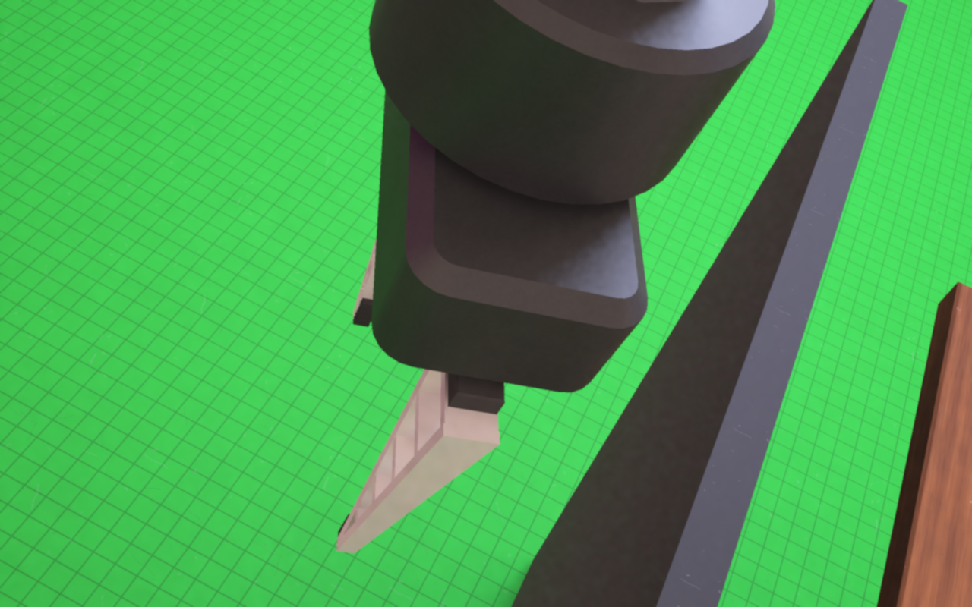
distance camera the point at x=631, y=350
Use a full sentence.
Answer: Relative to the camera, the point at x=631, y=350 sits at a depth of 1.53 meters.
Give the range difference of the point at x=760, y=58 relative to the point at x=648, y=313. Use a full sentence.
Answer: Subtracting the depth of the point at x=648, y=313 from that of the point at x=760, y=58 gives 0.47 meters.
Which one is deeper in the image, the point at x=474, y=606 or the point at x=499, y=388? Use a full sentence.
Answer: Of the point at x=499, y=388 and the point at x=474, y=606, the more distant from the viewpoint is the point at x=474, y=606.
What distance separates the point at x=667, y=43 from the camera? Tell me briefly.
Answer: The depth of the point at x=667, y=43 is 0.18 meters.
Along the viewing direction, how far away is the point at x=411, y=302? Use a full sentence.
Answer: The camera is separated from the point at x=411, y=302 by 0.20 meters.
